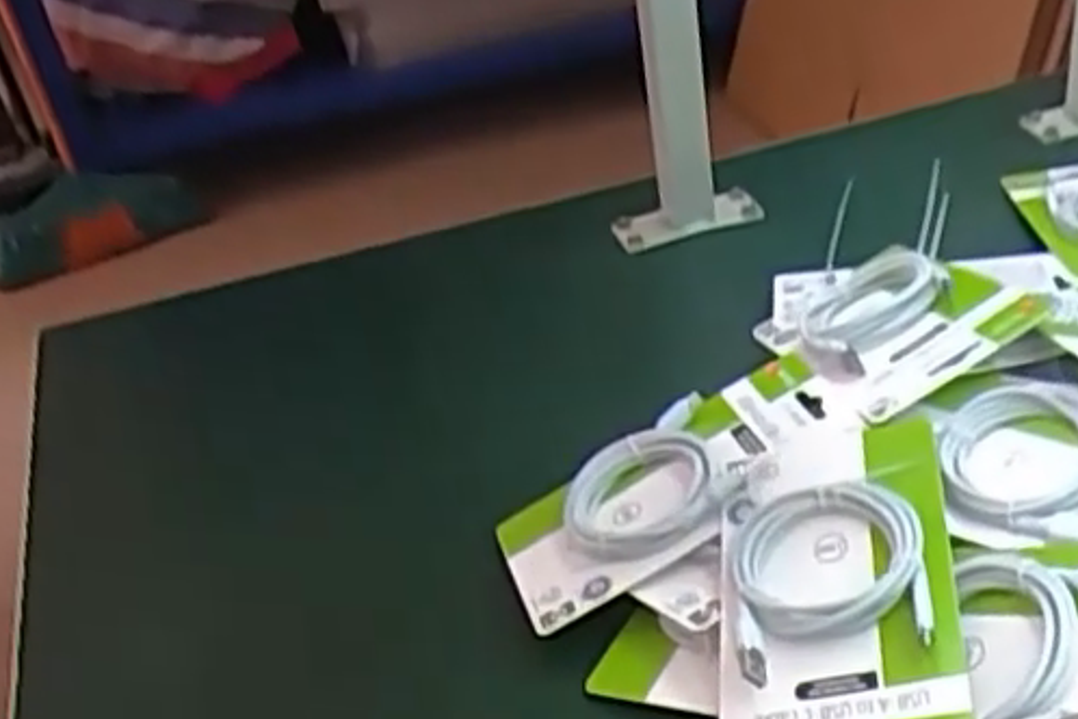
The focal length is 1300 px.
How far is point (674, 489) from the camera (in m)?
0.64
